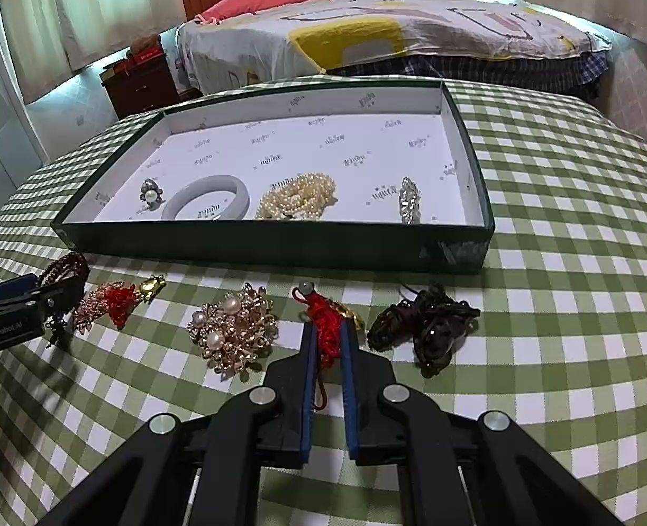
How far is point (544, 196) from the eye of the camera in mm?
195

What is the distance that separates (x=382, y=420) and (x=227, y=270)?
0.475 feet

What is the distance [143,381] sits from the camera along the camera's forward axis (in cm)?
14.6

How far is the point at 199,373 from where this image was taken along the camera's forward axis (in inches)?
5.80

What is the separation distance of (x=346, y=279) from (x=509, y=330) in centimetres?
9.0

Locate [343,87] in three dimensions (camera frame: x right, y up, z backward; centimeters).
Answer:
(2.0, 17.6, -29.2)

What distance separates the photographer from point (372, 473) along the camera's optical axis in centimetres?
10.7

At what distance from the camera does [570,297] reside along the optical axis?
14.0cm

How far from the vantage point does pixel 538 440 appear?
0.327ft

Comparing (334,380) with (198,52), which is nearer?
(334,380)

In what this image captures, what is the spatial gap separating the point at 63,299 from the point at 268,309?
0.502ft

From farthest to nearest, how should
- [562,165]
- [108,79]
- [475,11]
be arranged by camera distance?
[108,79]
[475,11]
[562,165]

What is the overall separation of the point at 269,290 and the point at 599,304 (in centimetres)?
19.0

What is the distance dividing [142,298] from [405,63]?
0.591 meters

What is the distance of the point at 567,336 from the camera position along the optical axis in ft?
0.416

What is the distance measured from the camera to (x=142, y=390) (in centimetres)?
14.3

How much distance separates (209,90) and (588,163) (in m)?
1.425

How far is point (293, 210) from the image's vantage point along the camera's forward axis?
0.207 metres

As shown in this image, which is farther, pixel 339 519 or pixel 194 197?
pixel 194 197

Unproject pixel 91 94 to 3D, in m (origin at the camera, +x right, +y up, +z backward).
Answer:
(-1.751, 1.239, -1.718)

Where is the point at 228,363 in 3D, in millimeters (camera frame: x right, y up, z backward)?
(-45, -47, -143)

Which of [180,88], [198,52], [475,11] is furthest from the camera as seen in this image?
[180,88]

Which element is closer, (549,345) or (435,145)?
(549,345)
